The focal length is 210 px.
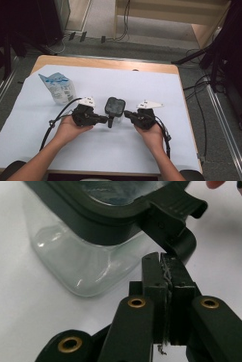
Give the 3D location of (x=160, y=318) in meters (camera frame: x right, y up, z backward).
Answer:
(0.015, -0.018, -0.079)

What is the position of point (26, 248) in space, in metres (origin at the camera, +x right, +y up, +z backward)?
(-0.070, 0.018, -0.162)

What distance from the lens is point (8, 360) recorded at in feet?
0.41

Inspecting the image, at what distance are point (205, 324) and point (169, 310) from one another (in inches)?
0.83

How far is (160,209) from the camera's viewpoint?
0.355ft

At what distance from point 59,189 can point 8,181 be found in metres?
0.13

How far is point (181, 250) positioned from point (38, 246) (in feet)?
0.37

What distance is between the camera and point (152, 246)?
0.19 meters

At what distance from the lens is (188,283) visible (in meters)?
0.08

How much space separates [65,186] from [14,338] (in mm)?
94

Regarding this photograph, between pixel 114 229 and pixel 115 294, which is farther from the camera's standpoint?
pixel 115 294

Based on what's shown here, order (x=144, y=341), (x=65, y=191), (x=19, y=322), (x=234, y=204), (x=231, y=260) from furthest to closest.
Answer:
(x=234, y=204) > (x=231, y=260) > (x=19, y=322) > (x=65, y=191) > (x=144, y=341)

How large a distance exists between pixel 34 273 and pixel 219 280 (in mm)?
159

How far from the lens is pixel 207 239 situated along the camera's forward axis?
21.7 centimetres

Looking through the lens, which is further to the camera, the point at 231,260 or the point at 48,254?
the point at 231,260

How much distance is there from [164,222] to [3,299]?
0.11 m

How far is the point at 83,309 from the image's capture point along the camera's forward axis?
149 mm

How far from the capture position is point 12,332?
13.2 centimetres

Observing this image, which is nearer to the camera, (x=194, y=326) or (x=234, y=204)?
(x=194, y=326)

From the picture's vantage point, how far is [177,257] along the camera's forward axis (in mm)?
100

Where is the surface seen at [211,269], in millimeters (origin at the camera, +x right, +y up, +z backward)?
(88, 2, -197)

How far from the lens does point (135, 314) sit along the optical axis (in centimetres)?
6.8

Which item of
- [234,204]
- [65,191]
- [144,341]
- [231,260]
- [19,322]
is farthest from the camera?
[234,204]
